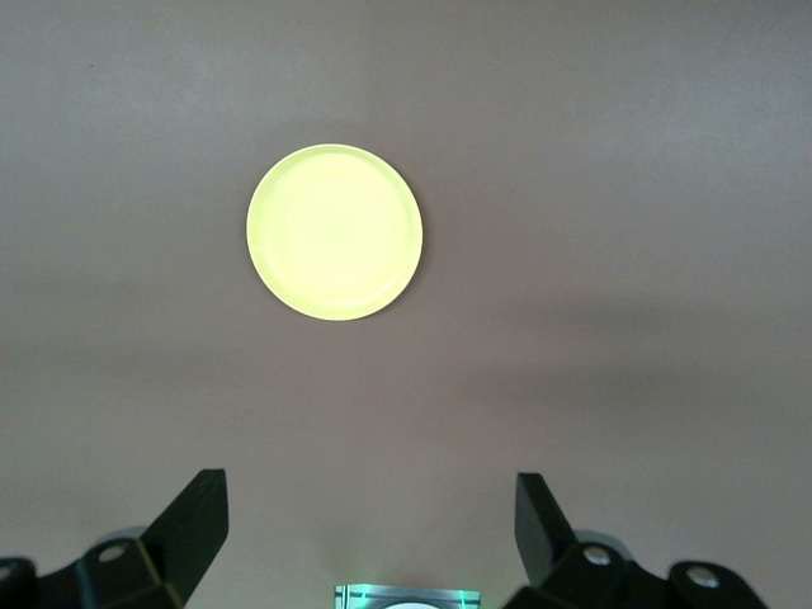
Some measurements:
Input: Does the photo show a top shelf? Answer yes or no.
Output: No
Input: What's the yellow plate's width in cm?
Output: 18.9 cm
